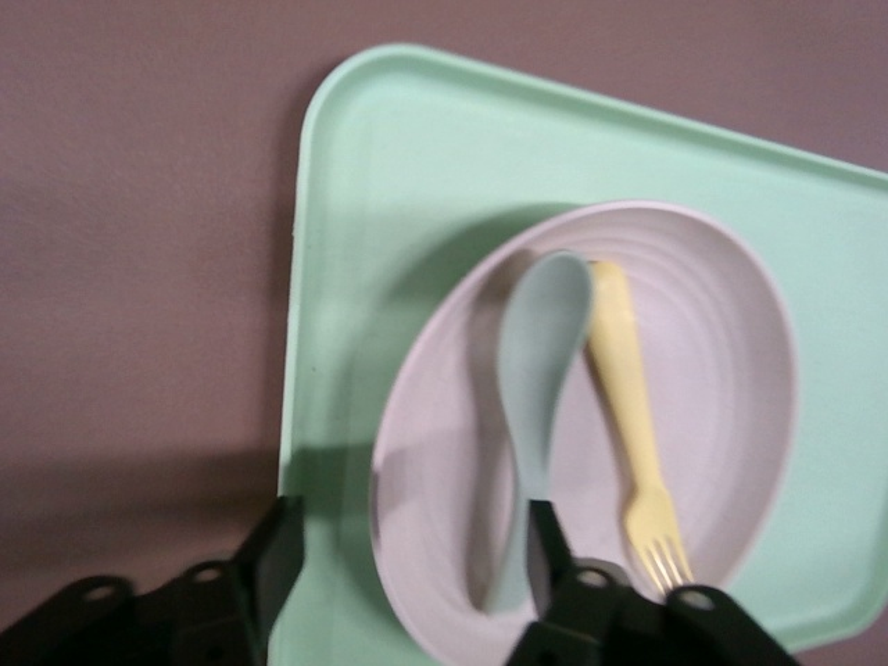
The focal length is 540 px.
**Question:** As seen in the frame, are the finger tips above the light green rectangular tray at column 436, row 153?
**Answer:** no

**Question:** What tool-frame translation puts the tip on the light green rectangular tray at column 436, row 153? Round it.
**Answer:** 0 inches to the right, 5 inches up, 1 inch forward

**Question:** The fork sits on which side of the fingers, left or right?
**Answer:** right

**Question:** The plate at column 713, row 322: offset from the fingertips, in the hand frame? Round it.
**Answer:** 5 inches to the right, 3 inches up, 3 inches forward

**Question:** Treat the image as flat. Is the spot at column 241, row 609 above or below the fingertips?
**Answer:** below

